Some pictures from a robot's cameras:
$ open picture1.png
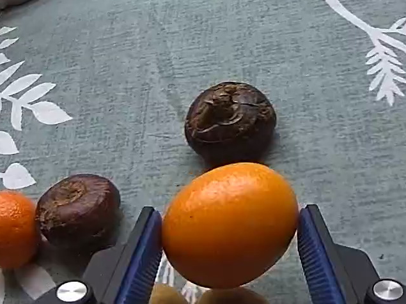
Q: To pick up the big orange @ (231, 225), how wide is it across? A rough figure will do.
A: About 2in, judging by the image.
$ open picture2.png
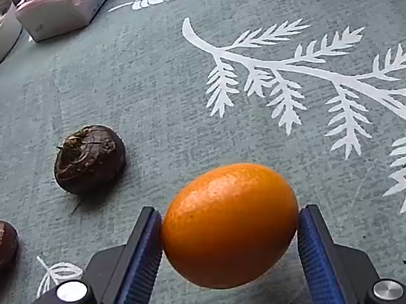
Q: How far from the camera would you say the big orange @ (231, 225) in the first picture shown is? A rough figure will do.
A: Its depth is about 4in.
